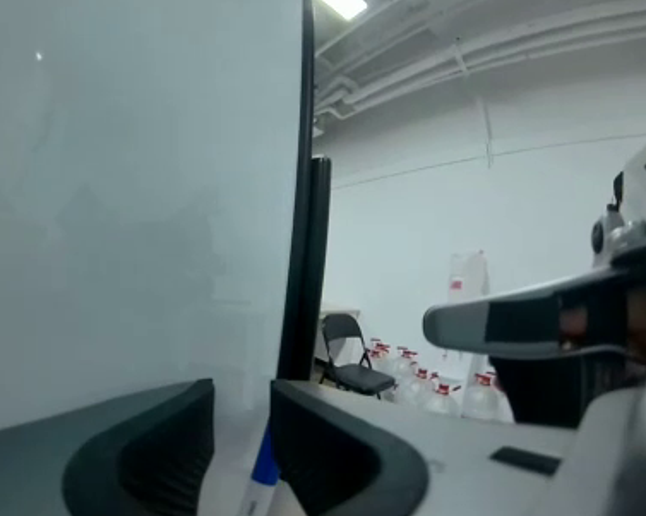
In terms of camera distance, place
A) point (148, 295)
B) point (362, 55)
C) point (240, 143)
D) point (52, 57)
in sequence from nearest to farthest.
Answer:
point (52, 57) → point (148, 295) → point (240, 143) → point (362, 55)

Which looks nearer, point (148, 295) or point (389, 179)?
point (148, 295)

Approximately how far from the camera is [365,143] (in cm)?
307.5

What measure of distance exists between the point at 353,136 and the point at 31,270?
3.570 m

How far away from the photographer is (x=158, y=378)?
0.275 ft

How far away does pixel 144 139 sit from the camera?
71 millimetres

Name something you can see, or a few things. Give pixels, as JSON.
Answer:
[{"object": "whiteboard marker", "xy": [252, 506]}]

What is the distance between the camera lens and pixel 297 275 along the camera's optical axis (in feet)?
0.633

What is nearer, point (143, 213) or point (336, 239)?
point (143, 213)

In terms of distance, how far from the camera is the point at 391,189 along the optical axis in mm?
2761

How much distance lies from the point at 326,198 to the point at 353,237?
110.29 inches

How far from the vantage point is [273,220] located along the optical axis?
16.0 cm

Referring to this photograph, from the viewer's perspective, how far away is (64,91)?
0.043m

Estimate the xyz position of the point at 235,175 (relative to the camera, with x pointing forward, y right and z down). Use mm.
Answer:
(122, -42, -42)

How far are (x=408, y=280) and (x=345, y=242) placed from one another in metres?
0.872

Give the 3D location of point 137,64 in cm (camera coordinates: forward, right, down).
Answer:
(6.3, -6.0, -7.1)

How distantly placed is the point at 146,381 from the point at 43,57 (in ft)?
0.385

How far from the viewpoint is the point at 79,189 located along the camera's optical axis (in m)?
0.051
